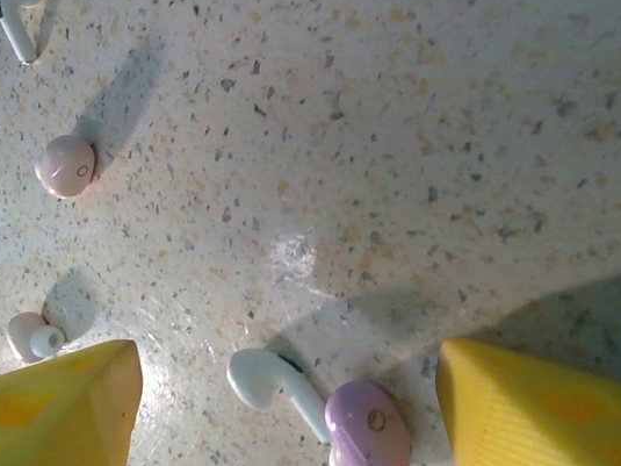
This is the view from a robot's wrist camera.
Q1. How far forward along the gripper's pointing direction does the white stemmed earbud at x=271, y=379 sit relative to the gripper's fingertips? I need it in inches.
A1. About 0.6 inches, forward only.

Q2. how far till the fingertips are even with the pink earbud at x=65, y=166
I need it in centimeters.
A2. Still 6.4 centimeters.

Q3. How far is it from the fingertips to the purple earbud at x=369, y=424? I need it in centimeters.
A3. 2.5 centimeters, roughly.

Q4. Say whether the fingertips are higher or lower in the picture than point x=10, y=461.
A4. The fingertips are higher in the picture.

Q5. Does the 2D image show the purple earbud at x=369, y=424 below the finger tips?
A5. Yes.

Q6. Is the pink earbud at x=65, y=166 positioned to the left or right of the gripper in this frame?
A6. From what I can see, left.

